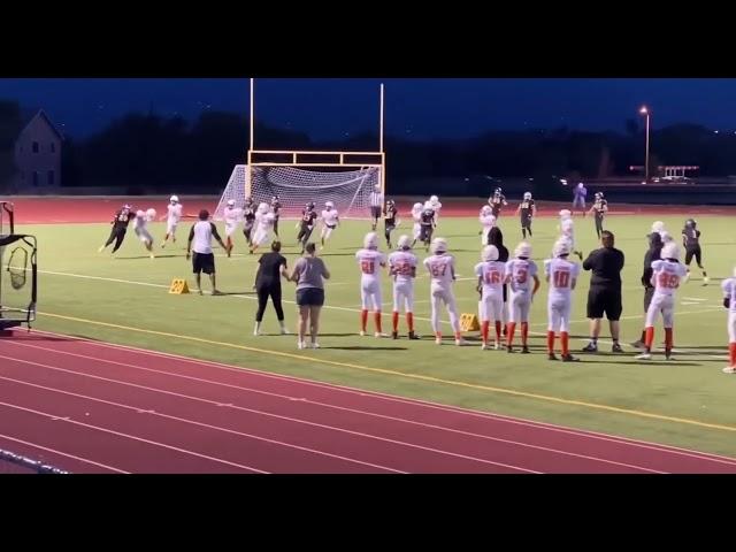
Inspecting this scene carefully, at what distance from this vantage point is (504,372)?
18.0m

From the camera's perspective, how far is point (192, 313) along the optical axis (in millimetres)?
24109

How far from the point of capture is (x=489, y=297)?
19391 mm

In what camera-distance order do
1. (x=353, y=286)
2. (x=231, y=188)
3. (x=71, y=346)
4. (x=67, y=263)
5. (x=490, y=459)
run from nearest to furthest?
(x=490, y=459) → (x=71, y=346) → (x=353, y=286) → (x=67, y=263) → (x=231, y=188)

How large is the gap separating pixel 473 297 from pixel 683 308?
14.1ft

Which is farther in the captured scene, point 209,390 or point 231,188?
point 231,188

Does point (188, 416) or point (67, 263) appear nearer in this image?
point (188, 416)

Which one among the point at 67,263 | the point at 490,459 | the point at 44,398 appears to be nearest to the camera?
the point at 490,459

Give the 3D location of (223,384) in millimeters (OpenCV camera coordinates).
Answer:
(-1872, 1409, 16828)

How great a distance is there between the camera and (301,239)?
37.9m

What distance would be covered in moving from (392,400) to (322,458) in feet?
10.7

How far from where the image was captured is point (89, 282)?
1173 inches

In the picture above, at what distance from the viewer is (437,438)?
44.8 feet

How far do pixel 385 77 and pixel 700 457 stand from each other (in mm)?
4895

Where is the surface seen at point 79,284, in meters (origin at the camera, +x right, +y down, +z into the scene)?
(-6.50, 0.19, 29.28)

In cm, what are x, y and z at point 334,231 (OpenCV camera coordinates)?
(-128, -168, 4912)

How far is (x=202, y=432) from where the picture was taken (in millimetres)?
13828

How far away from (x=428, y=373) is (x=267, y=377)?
2.23 m

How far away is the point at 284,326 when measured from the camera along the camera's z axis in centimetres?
2195

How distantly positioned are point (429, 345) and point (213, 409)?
5890 mm

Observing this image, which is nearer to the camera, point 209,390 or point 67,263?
point 209,390

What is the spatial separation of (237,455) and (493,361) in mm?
6807

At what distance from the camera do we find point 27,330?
21391 mm
